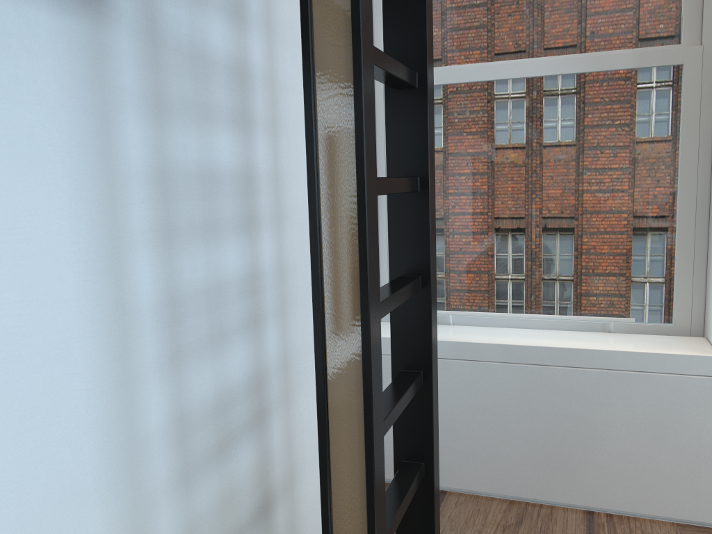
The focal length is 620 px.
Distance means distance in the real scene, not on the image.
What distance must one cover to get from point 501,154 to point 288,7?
1.19m

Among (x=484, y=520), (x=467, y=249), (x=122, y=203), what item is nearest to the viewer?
(x=122, y=203)

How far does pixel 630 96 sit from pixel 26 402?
8.02ft

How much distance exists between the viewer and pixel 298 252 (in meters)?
2.13

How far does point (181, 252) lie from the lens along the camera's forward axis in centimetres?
150

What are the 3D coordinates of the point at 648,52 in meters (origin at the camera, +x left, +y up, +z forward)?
(-1.18, 0.87, 2.50)

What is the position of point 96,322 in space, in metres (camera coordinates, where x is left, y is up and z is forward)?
(0.52, -0.11, 1.24)

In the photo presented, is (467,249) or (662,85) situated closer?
(662,85)

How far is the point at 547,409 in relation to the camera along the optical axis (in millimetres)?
2511

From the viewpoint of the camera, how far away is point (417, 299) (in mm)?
1692

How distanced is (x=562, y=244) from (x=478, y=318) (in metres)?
0.51

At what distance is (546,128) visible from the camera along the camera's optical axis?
2675 mm

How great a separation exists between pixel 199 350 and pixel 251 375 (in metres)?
0.29

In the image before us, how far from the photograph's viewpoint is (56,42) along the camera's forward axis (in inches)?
44.5

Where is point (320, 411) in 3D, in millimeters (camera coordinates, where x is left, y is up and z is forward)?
(72, -292, 1241)

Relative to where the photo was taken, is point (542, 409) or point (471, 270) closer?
point (542, 409)

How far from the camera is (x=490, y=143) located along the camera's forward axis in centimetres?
276

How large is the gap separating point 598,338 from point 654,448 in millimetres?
470

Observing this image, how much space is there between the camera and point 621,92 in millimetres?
2558

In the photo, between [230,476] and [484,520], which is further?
[484,520]

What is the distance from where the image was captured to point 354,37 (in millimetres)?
1112

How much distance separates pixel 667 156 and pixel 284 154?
1.60 m

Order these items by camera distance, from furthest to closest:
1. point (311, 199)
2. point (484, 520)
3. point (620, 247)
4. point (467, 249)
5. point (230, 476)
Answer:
point (467, 249) > point (620, 247) > point (484, 520) > point (230, 476) > point (311, 199)
